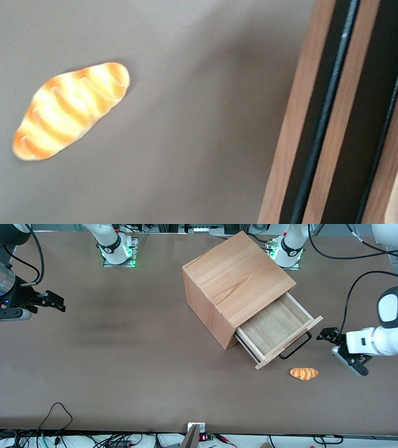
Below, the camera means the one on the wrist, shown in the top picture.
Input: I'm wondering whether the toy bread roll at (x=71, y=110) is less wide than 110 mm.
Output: Yes.
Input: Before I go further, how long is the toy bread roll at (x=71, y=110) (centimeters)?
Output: Around 13.1 cm, longest side.
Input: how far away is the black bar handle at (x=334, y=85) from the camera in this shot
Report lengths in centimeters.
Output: Somewhere near 17.9 cm.
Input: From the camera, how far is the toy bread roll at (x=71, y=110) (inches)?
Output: I'd say 14.4 in.
